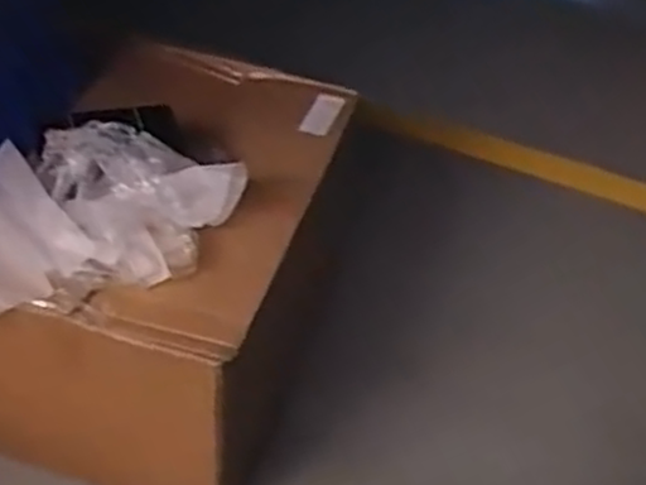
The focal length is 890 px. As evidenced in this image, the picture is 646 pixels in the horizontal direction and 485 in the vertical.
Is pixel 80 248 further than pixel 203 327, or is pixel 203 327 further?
pixel 203 327

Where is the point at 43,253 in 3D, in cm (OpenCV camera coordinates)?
(-33.8, 1.3, 107.6)

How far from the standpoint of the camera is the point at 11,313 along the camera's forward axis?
42.46 inches

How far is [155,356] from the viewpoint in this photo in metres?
1.08

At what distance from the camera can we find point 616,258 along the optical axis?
188.7 cm

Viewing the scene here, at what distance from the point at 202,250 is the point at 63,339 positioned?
204 millimetres

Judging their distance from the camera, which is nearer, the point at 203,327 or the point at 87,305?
the point at 87,305

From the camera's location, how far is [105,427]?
1240 mm

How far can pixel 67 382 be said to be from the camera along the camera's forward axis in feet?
3.85

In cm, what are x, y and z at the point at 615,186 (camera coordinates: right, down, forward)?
(60.4, -11.6, 185.9)

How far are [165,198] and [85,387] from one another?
0.28m

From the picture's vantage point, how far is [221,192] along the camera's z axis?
3.787 ft

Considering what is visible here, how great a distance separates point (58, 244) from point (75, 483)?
0.46 meters

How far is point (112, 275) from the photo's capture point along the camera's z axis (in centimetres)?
108.3

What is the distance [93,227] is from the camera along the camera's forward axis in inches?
42.48

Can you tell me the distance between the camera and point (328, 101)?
53.65 inches

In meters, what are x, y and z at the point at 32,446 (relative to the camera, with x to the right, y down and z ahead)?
(-0.429, 0.300, 1.313)

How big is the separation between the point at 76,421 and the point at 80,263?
0.920 ft

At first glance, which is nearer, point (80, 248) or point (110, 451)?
point (80, 248)

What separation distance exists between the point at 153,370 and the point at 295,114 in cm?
45.5

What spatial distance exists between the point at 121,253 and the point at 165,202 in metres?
0.08
